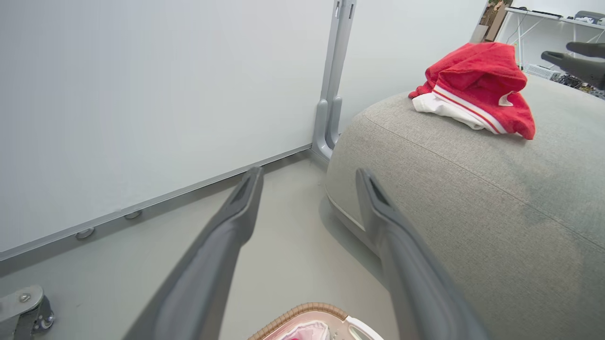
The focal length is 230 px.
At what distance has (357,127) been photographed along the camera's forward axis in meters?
0.458

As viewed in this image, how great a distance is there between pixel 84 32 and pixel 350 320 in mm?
569

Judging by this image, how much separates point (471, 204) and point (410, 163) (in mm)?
102

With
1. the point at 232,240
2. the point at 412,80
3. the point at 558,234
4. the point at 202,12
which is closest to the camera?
the point at 232,240

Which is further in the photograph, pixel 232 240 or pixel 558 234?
pixel 558 234

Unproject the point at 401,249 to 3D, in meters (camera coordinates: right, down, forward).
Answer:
(0.030, 0.027, 0.068)

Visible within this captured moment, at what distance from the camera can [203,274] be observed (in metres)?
0.059

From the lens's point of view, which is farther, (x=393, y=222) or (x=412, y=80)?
(x=412, y=80)

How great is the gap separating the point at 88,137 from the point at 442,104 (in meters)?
0.632

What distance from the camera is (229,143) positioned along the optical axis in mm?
594

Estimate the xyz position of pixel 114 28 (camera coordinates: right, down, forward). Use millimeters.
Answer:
(-295, -209, 342)

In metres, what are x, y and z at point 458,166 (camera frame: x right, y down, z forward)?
(0.233, 0.007, 0.341)

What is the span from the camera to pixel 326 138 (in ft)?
2.724

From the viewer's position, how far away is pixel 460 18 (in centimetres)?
101.6

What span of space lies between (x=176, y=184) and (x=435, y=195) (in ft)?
1.827

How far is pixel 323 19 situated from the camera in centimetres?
57.7

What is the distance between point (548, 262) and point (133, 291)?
0.682 metres

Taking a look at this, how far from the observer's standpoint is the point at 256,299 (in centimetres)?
45.8

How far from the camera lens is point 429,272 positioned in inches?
2.38

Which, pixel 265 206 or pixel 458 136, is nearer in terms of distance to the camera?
pixel 458 136

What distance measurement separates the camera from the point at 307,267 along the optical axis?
1.723 ft

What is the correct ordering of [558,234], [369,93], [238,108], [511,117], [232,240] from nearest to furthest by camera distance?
[232,240] < [558,234] < [511,117] < [238,108] < [369,93]

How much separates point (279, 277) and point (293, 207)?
20.6 centimetres
